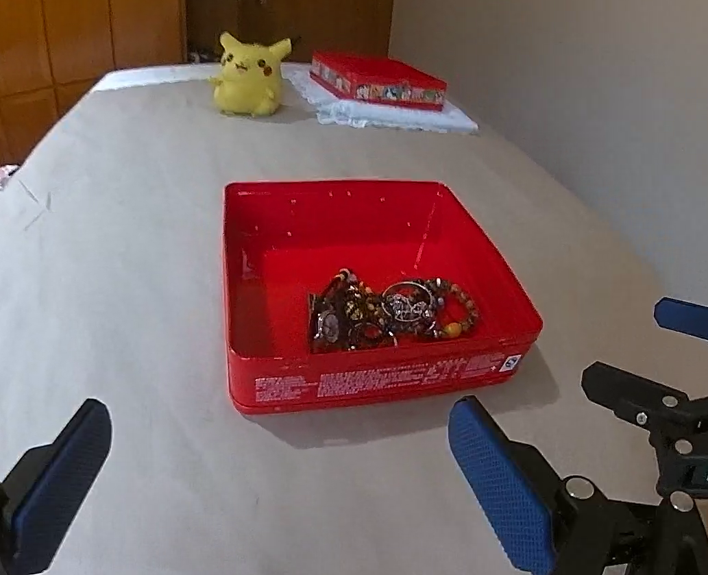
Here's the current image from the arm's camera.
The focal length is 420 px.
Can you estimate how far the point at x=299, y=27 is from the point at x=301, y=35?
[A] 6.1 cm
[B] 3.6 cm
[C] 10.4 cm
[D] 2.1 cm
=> [A] 6.1 cm
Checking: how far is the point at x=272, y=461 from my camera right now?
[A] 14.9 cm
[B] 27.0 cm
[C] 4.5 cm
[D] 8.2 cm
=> [B] 27.0 cm
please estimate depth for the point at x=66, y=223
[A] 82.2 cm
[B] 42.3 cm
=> [B] 42.3 cm
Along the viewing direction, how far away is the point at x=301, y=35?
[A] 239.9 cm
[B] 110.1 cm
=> [A] 239.9 cm
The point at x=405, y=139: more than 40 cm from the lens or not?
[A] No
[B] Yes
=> [B] Yes
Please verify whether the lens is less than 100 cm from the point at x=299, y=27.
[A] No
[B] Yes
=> [A] No
